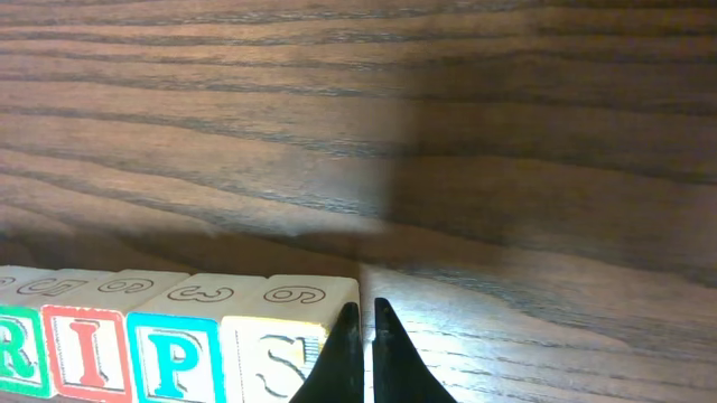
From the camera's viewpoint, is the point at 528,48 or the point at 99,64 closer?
the point at 528,48

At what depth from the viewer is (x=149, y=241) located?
0.130 metres

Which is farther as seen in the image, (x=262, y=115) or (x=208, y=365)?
(x=262, y=115)

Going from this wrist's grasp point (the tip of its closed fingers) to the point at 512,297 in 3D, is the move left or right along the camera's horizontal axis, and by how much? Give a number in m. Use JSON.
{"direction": "right", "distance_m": 0.046}

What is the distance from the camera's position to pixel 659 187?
92 mm

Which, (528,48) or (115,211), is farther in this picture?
(115,211)

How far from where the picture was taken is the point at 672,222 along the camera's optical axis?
93mm

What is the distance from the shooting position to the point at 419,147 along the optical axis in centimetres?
10.4

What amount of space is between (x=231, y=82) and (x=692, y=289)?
0.142 metres

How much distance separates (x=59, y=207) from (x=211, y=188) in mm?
67

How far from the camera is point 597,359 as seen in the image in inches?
4.01

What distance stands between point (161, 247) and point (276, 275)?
4.5cm

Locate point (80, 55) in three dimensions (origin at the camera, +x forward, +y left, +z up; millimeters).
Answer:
(125, 96, 50)

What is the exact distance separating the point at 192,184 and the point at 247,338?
59 millimetres

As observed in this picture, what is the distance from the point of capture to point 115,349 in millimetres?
99

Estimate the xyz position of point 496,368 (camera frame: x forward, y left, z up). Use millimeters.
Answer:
(109, -43, -51)

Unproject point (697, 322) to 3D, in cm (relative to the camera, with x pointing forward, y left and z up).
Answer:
(9.5, -9.0, -3.2)

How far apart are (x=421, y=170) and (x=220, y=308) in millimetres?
67

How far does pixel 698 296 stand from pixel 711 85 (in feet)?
0.174

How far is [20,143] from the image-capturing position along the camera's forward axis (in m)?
0.137

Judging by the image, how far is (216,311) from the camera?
95mm

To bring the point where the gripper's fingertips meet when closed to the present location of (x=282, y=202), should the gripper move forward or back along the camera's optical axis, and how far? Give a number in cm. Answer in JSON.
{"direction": "forward", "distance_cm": 2.1}

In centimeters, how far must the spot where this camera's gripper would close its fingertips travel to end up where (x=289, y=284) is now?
2.6

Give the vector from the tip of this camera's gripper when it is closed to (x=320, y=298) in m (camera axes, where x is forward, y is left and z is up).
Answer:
(0.005, 0.009, 0.008)

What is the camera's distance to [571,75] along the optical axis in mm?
93
